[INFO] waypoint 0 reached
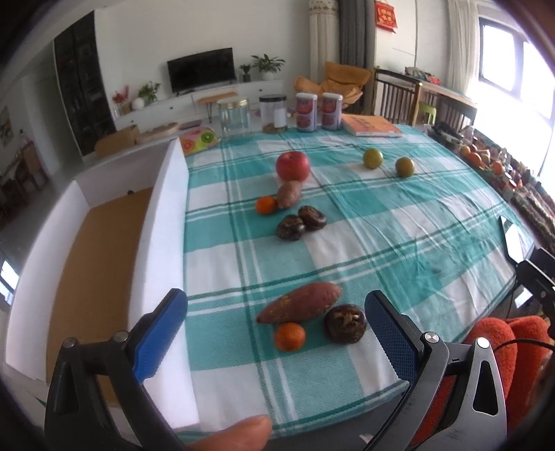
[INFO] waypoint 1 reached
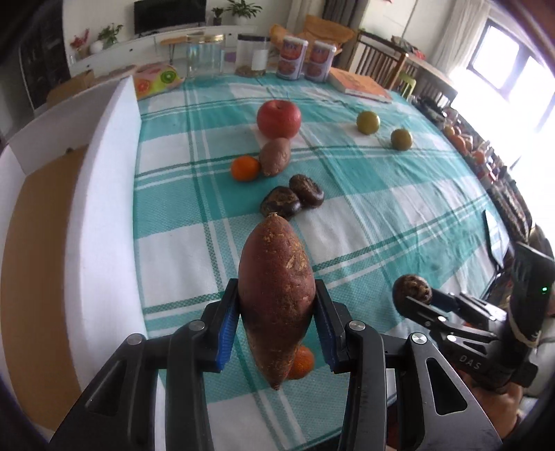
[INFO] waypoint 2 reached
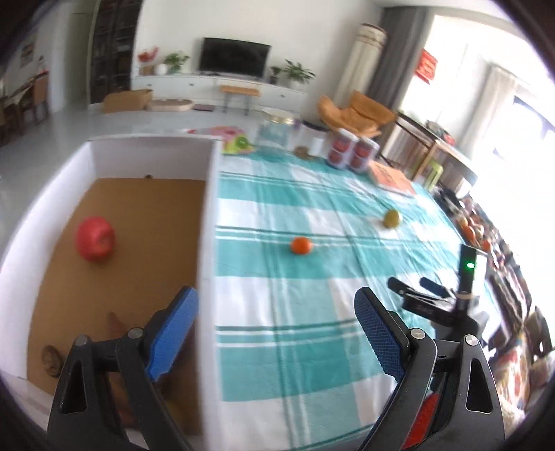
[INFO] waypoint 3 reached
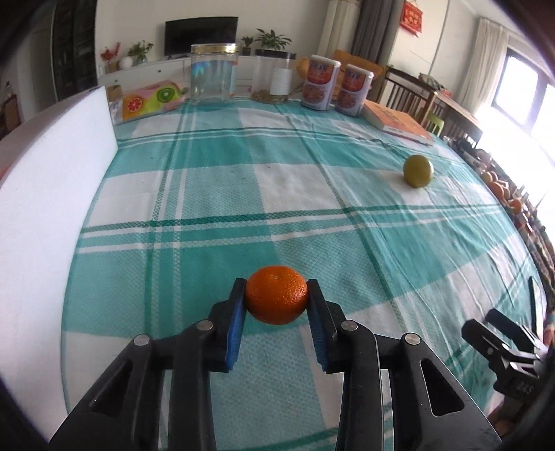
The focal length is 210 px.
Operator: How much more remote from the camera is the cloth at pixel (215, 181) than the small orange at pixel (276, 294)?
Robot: 107 millimeters.
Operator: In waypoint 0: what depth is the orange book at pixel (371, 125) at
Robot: 613 millimeters.
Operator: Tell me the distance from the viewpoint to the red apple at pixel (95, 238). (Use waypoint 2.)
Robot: 222 millimeters.
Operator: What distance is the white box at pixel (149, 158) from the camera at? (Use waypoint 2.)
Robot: 361 millimeters.
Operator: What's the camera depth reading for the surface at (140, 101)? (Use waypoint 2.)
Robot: 1831 millimeters.
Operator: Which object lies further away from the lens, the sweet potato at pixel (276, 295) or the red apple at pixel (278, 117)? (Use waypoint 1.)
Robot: The red apple.
